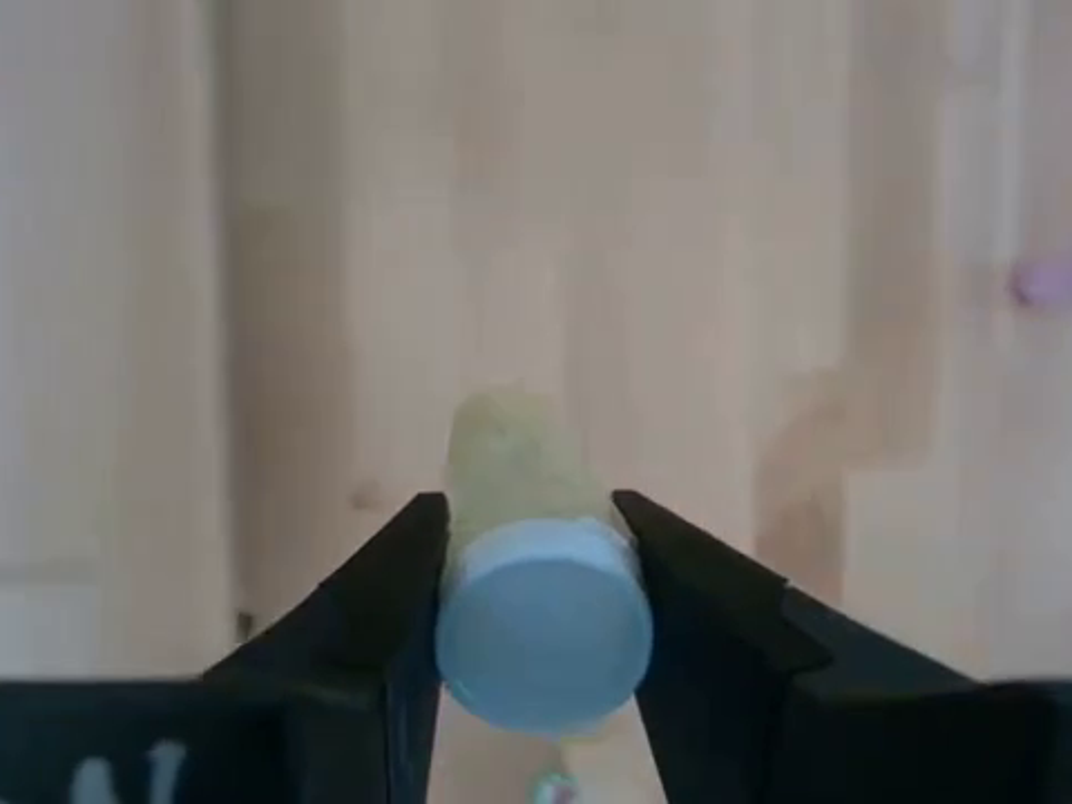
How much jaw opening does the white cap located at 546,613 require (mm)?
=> 24 millimetres.
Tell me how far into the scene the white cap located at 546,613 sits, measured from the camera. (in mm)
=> 81 millimetres.
